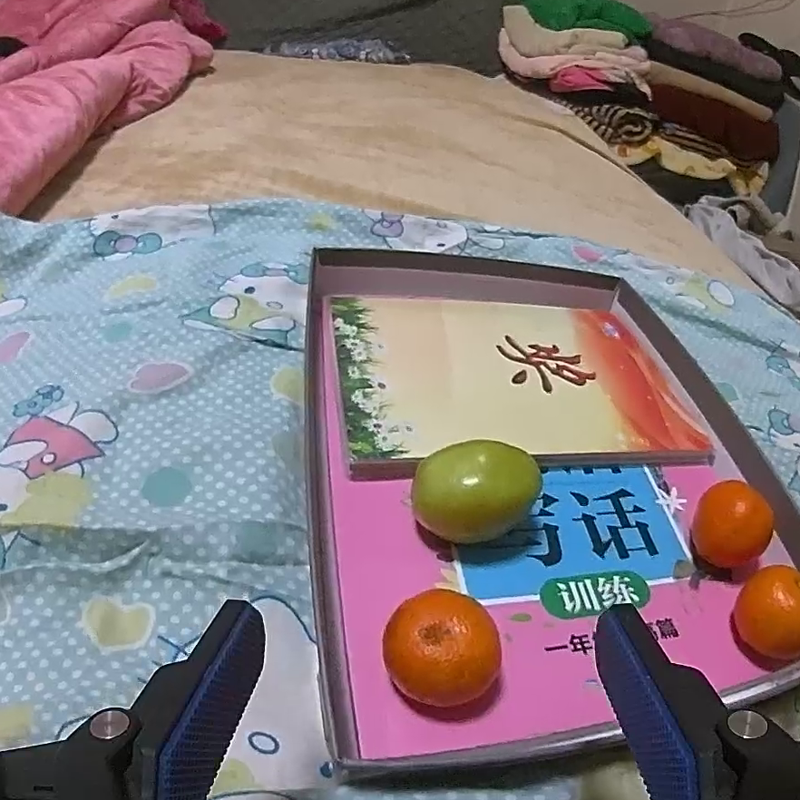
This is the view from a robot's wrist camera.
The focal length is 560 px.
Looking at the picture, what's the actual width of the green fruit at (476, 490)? 5.2 cm
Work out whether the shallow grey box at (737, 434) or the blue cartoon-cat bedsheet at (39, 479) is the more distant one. the shallow grey box
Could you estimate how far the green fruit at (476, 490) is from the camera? 20.9 cm
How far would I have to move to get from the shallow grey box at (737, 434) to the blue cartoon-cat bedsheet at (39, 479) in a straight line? 35.0 cm
